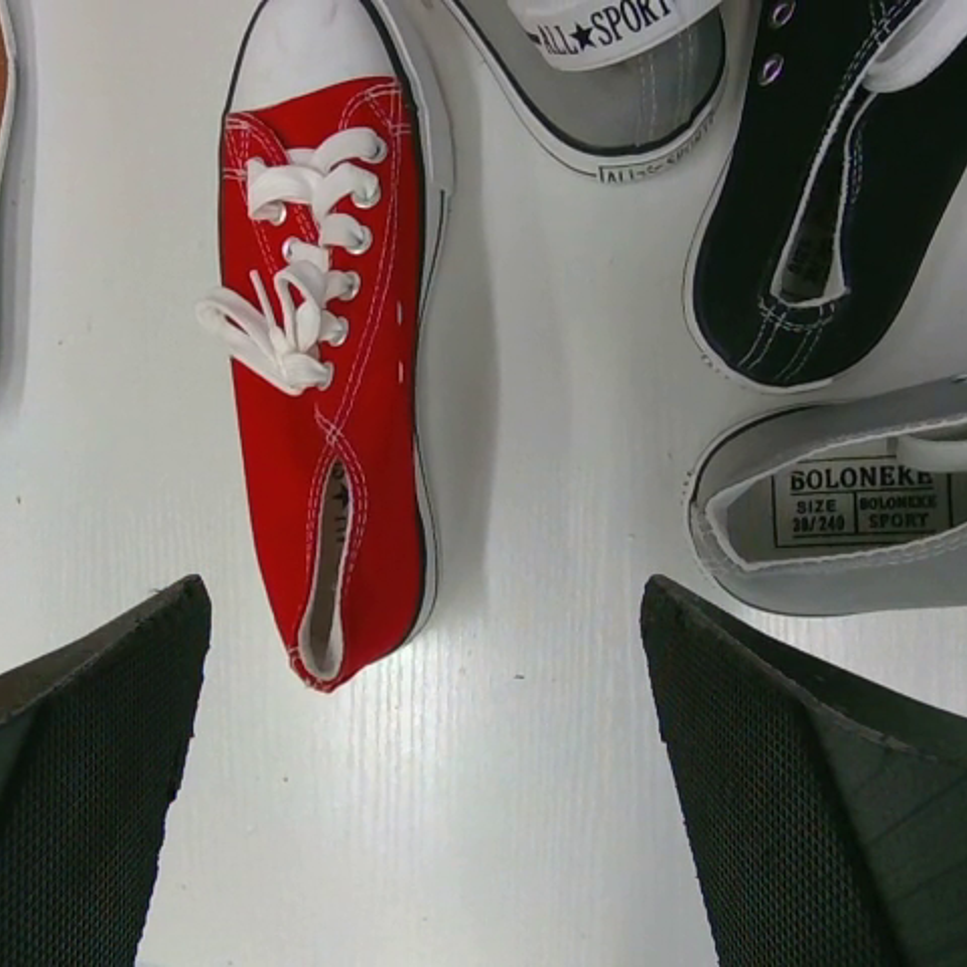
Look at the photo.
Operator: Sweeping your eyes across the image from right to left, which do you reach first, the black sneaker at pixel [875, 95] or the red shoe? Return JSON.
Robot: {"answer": "the black sneaker"}
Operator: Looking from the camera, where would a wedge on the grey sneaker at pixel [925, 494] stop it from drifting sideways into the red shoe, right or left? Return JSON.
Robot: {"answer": "left"}
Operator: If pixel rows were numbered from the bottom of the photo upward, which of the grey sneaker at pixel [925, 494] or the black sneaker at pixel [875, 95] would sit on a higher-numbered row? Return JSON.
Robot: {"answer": "the black sneaker"}
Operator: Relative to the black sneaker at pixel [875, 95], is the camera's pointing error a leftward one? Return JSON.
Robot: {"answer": "yes"}
